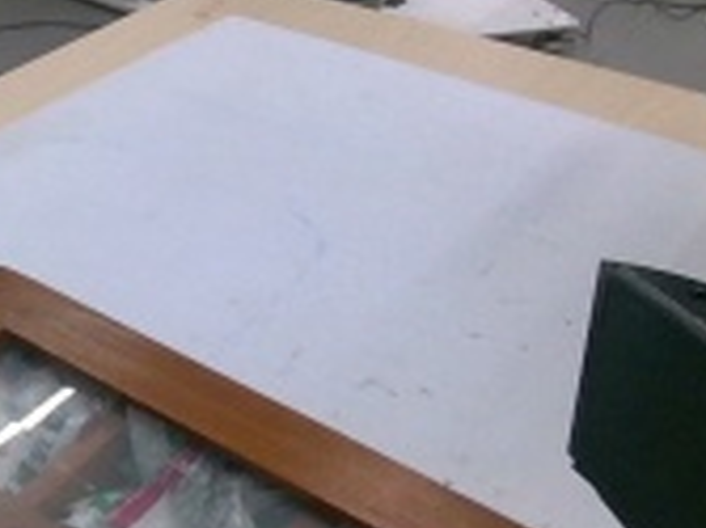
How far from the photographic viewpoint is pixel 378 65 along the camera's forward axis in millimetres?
600

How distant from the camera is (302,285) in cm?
40.6

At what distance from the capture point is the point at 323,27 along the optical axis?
67.6 cm

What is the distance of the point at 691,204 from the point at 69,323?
1.122ft

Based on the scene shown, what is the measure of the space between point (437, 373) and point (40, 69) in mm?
359

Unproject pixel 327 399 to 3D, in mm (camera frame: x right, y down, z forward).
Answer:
(-11, 51, 349)

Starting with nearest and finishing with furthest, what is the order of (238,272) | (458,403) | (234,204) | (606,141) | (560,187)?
(458,403)
(238,272)
(234,204)
(560,187)
(606,141)

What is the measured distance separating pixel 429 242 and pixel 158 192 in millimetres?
134

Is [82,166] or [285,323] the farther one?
[82,166]

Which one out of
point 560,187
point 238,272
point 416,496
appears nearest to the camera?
point 416,496

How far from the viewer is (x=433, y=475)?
1.071 feet

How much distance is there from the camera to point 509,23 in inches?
96.14

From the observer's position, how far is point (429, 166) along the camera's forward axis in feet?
1.651

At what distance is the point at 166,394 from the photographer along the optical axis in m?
0.253

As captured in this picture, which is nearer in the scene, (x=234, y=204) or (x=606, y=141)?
(x=234, y=204)

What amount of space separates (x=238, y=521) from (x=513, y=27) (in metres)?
2.311

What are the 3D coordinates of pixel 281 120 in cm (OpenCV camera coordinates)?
(-4.3, -8.1, 52.8)

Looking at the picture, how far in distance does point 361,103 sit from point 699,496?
0.485m

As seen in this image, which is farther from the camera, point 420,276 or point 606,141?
point 606,141

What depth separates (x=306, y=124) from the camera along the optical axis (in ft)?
1.732

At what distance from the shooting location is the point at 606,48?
2486 millimetres

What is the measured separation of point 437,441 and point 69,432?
5.68 inches

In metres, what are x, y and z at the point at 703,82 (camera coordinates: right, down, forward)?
(0.797, -0.420, 2.359)
